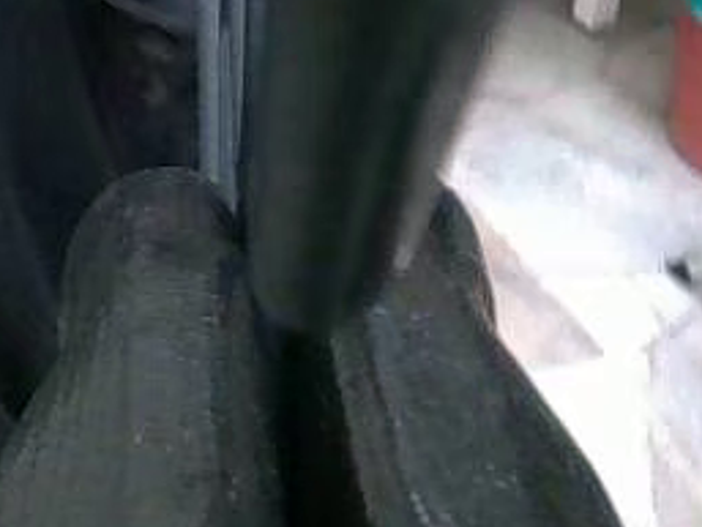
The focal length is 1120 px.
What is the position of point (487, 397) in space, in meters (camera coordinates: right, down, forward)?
(0.007, 0.007, 0.066)

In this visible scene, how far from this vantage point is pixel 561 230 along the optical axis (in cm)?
118.3

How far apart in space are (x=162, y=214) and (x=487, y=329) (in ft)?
0.075

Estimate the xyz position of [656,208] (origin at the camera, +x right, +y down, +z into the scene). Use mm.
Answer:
(308, -59, 1201)

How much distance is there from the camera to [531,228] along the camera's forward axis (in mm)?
1187

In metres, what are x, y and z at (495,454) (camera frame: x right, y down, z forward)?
(0.008, 0.010, 0.064)

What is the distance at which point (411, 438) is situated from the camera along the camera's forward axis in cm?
6.3

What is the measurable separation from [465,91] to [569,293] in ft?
3.555

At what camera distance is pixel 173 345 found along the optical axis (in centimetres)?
6.6

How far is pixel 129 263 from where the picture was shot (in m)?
0.072

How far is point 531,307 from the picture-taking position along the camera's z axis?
44.13 inches

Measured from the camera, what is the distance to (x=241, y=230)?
0.078 meters

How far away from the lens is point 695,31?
115.7 centimetres

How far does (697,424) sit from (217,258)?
101.9 cm

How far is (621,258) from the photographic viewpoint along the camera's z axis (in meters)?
1.158
